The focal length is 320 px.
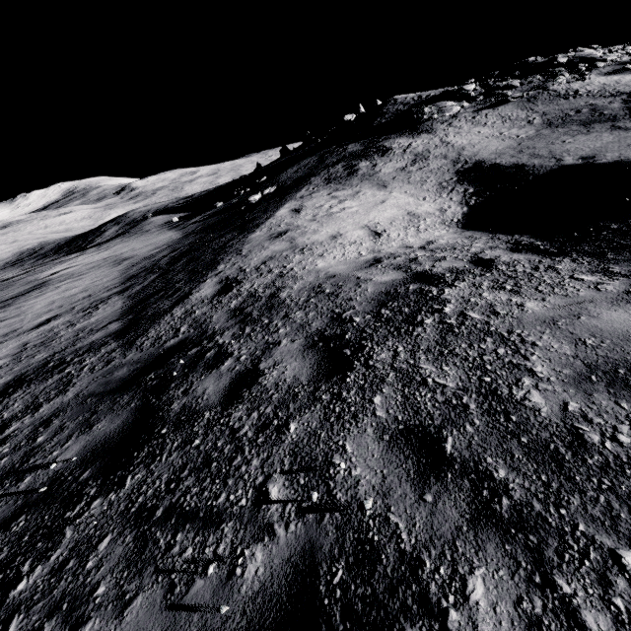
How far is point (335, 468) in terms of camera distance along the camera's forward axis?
212 cm

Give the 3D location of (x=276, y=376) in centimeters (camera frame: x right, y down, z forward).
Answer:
(-41, 64, 334)

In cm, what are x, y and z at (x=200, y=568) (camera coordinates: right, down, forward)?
(-66, 144, 180)

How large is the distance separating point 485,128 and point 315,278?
17823 millimetres

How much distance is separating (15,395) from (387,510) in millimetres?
6136

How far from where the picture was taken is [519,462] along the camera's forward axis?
1809 mm

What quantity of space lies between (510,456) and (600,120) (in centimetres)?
1911

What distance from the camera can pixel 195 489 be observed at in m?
2.31

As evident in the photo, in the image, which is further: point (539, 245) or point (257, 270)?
point (257, 270)

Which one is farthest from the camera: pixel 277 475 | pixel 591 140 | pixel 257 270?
pixel 591 140

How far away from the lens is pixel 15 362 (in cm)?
659

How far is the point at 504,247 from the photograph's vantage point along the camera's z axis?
573 centimetres

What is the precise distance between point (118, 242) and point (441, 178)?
72.0 feet

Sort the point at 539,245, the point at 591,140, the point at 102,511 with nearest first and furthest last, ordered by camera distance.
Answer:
the point at 102,511
the point at 539,245
the point at 591,140

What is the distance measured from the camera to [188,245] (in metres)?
13.2

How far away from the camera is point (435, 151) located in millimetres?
16078

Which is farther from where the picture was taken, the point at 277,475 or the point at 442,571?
the point at 277,475

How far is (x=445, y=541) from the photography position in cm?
157

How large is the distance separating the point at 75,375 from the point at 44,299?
8.75 meters

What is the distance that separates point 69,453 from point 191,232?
1710 cm

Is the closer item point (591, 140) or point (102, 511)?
point (102, 511)

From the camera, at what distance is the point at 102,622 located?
1.70 m

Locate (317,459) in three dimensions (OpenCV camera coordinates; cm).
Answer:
(2, 102, 223)
